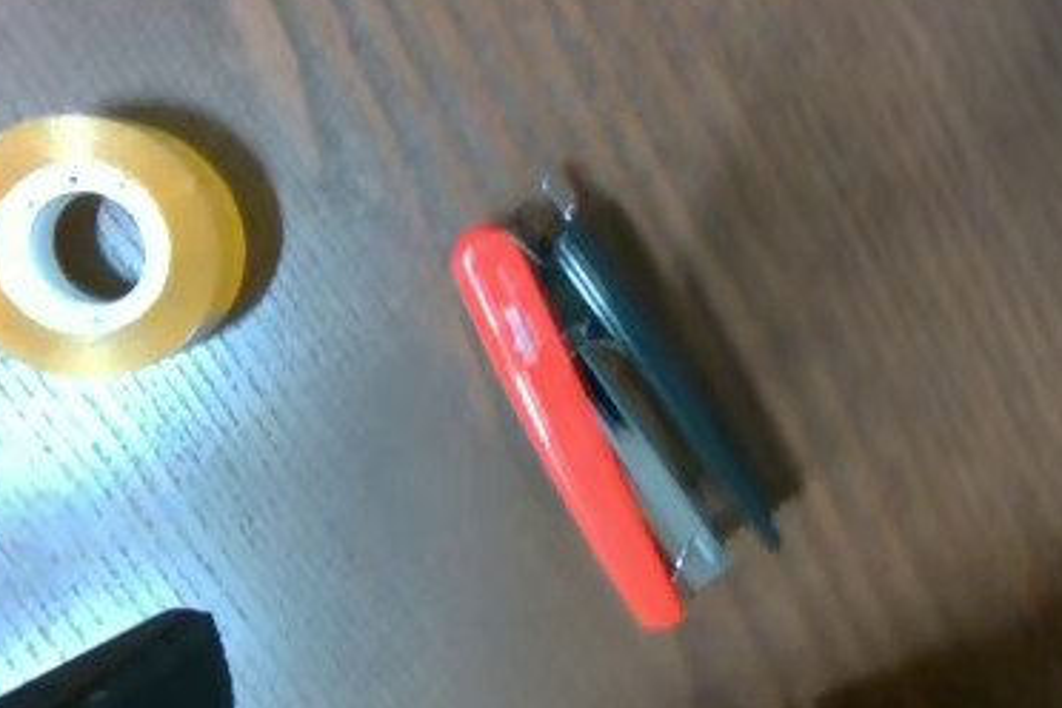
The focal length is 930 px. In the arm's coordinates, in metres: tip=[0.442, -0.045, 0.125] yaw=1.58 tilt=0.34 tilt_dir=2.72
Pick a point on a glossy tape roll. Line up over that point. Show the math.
Glossy tape roll: at (61, 161)
Going straight down, the gripper lands at: (568, 413)
Gap right in the image ≈ -0.105 m
Gap up in the image ≈ 0.054 m
Image right, in the arm's axes = (cos(yaw), sin(yaw)) = (cos(1.58), sin(1.58)) = (-0.009, 1.000)
Image up, in the arm's axes = (-sin(yaw), cos(yaw)) = (-1.000, -0.009)
Move = gap right * image right + gap up * image up = -0.105 * (-0.009, 1.000) + 0.054 * (-1.000, -0.009) = (-0.053, -0.105) m
New position = tip + move = (0.442, -0.045) + (-0.053, -0.105) = (0.389, -0.150) m
Length of the move = sqrt((-0.053)^2 + (-0.105)^2) = 0.118 m
Lined up before moving (within 0.02 m)? 0.118 >= 0.02, so no
